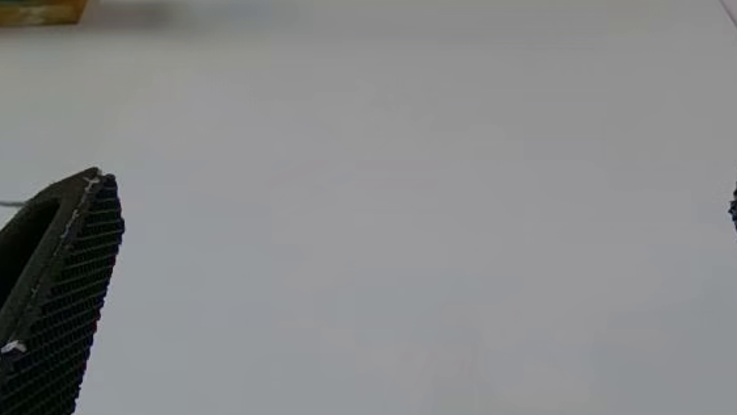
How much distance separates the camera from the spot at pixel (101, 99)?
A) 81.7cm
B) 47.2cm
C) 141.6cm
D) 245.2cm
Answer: B
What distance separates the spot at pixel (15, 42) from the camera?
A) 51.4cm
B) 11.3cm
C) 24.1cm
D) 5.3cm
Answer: A
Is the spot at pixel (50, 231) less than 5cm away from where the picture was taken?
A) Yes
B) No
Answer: B
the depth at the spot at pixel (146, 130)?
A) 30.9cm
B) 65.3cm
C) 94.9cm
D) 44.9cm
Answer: D
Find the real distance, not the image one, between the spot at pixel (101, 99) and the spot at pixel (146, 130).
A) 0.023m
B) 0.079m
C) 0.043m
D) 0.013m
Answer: C
